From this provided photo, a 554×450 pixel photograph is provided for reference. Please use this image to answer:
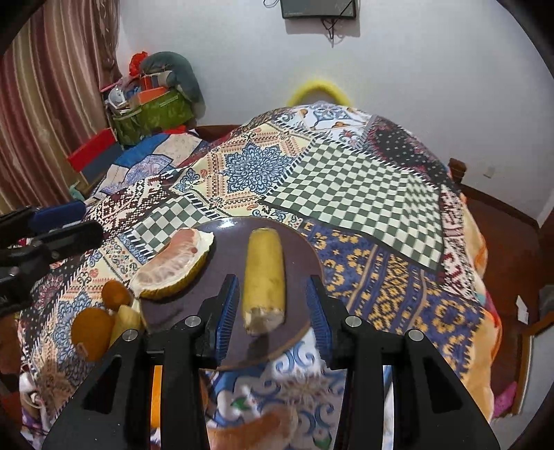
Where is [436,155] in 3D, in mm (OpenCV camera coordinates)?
(1065, -476, 1008)

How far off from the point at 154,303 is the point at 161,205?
0.181 m

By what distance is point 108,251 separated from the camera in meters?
0.235

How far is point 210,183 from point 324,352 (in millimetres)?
314

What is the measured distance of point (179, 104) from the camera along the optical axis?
1.303 metres

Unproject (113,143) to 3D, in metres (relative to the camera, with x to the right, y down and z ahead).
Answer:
(-0.812, -0.441, 0.818)

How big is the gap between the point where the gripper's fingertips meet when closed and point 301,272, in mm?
85

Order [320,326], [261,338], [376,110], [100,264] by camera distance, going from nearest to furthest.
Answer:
[320,326]
[261,338]
[100,264]
[376,110]

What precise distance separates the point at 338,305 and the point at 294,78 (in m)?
1.358

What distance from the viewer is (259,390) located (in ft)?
0.454

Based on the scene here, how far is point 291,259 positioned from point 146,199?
263mm

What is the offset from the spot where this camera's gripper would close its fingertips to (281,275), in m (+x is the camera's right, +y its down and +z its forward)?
(0.008, 0.005, 0.059)

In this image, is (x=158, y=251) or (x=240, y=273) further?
(x=158, y=251)

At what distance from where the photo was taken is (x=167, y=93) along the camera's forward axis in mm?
1180

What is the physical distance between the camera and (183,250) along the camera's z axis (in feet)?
0.747

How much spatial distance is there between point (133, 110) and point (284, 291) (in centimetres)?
161.6

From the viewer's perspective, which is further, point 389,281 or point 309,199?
point 309,199

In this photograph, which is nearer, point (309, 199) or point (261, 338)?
point (261, 338)

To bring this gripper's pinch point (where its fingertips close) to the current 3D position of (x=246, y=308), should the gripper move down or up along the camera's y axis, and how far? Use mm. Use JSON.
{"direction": "down", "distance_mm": 28}

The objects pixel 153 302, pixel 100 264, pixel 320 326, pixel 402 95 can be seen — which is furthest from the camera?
pixel 402 95

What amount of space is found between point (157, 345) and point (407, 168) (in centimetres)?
43.2

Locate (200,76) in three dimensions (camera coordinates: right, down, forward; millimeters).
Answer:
(-516, -1121, 1214)

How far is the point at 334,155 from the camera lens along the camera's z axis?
14.42 inches

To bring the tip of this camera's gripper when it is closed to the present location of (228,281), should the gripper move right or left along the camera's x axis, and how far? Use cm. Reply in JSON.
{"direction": "left", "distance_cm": 2.3}

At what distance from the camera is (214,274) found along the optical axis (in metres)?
0.228

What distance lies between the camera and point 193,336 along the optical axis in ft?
0.227

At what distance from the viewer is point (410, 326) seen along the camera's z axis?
163 millimetres
